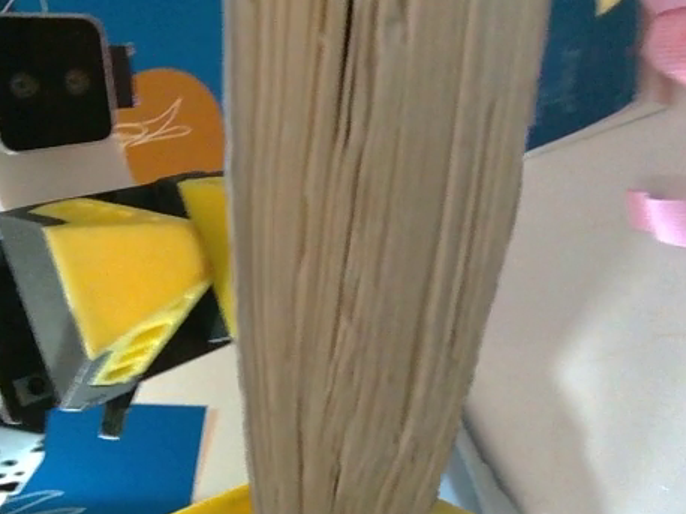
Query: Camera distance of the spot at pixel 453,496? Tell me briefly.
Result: Roughly 43.8 cm from the viewpoint.
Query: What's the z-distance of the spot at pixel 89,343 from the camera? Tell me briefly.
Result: Its depth is about 13.6 cm.
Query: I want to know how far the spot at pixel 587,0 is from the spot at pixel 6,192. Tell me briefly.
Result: Looks like 40.2 cm.
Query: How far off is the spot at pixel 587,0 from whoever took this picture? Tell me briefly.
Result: Looks like 43.0 cm.
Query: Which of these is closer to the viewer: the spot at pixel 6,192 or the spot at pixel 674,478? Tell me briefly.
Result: The spot at pixel 6,192 is closer.
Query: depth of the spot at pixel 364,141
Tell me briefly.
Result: Close to 5.0 cm.
